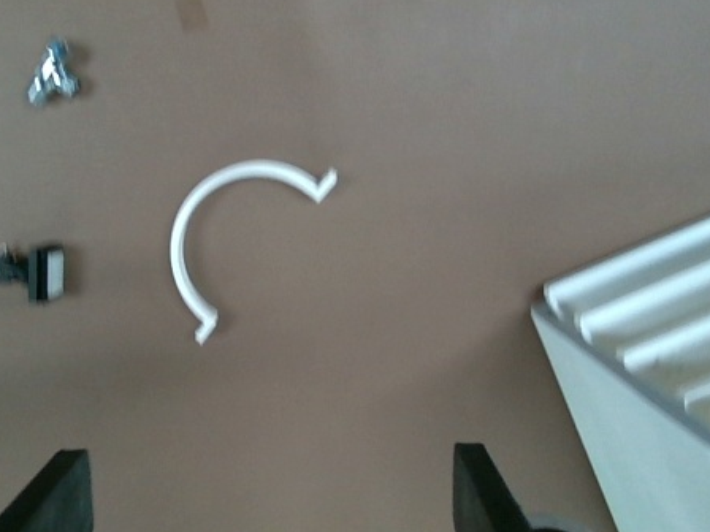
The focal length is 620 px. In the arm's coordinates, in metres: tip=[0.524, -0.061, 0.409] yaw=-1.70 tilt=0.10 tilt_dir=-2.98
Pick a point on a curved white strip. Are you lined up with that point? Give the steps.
Curved white strip: at (257, 168)
Going straight down, the gripper lands at: (290, 214)
Gap right in the image ≈ -0.029 m
Gap up in the image ≈ 0.044 m
Image right, in the arm's axes = (cos(yaw), sin(yaw)) = (cos(-1.70), sin(-1.70)) = (-0.129, -0.992)
Image up, in the arm's axes = (-sin(yaw), cos(yaw)) = (0.992, -0.129)
Move = gap right × image right + gap up × image up = -0.029 × (-0.129, -0.992) + 0.044 × (0.992, -0.129) = (0.047, 0.023) m
Target = tip + move = (0.524, -0.061) + (0.047, 0.023) = (0.571, -0.038) m
Distance to move = √(0.047² + 0.023²) = 0.052 m
Lined up (within 0.02 m)? 0.052 ≥ 0.02, so no
